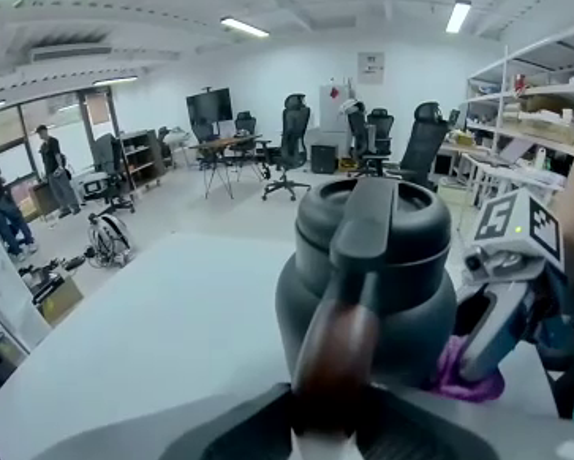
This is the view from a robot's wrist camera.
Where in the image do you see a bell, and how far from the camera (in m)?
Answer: no bell visible
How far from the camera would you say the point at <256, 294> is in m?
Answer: 0.39
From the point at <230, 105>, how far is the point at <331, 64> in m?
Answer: 2.14
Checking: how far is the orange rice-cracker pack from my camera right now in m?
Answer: not in this picture
